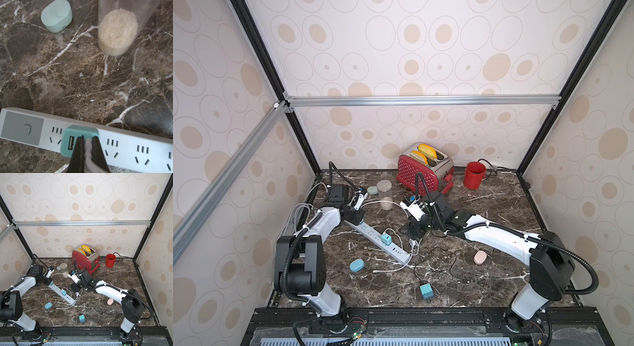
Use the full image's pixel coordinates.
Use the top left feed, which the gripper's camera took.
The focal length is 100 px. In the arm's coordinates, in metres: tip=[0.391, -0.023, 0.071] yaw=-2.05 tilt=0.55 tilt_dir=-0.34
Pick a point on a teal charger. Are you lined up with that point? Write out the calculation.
Teal charger: at (80, 130)
Spot straight below the gripper: (86, 141)
Gap right in the picture ≈ -0.009 m
Gap up in the picture ≈ 0.004 m
Picture right, in the arm's axes = (cos(yaw), sin(yaw)) = (cos(-2.05), sin(-2.05)) = (-0.461, -0.887)
Picture up, in the arm's axes = (-sin(yaw), cos(yaw)) = (0.887, -0.461)
Move = gap right × picture right + gap up × picture up = -0.009 × (-0.461, -0.887) + 0.004 × (0.887, -0.461) = (0.008, 0.006) m
New position = tip + move = (0.391, -0.023) + (0.008, 0.006) = (0.399, -0.017) m
Distance to move = √(0.008² + 0.006²) = 0.010 m
Lined up (within 0.02 m)? 0.010 < 0.02, so yes
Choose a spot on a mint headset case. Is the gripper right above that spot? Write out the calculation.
Mint headset case: at (56, 16)
Spot straight below the gripper: (86, 141)
Gap right in the picture ≈ -0.061 m
Gap up in the picture ≈ 0.174 m
Picture right, in the arm's axes = (cos(yaw), sin(yaw)) = (cos(-2.05), sin(-2.05)) = (-0.461, -0.887)
Picture up, in the arm's axes = (-sin(yaw), cos(yaw)) = (0.887, -0.461)
Move = gap right × picture right + gap up × picture up = -0.061 × (-0.461, -0.887) + 0.174 × (0.887, -0.461) = (0.182, -0.026) m
New position = tip + move = (0.391, -0.023) + (0.182, -0.026) = (0.573, -0.049) m
Distance to move = √(0.182² + (-0.026)²) = 0.184 m
Lined up (within 0.02 m)? 0.184 ≥ 0.02, so no
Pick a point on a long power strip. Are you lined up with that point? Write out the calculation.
Long power strip: at (126, 139)
Spot straight below the gripper: (86, 141)
Gap right in the picture ≈ 0.053 m
Gap up in the picture ≈ -0.018 m, after correcting for the viewing angle (in raw pixels, the point is above the landing spot)
Picture right, in the arm's axes = (cos(yaw), sin(yaw)) = (cos(-2.05), sin(-2.05)) = (-0.461, -0.887)
Picture up, in the arm's axes = (-sin(yaw), cos(yaw)) = (0.887, -0.461)
Move = gap right × picture right + gap up × picture up = 0.053 × (-0.461, -0.887) + (-0.018) × (0.887, -0.461) = (-0.040, -0.039) m
New position = tip + move = (0.391, -0.023) + (-0.040, -0.039) = (0.351, -0.062) m
Distance to move = √((-0.040)² + (-0.039)²) = 0.056 m
Lined up (within 0.02 m)? 0.056 ≥ 0.02, so no
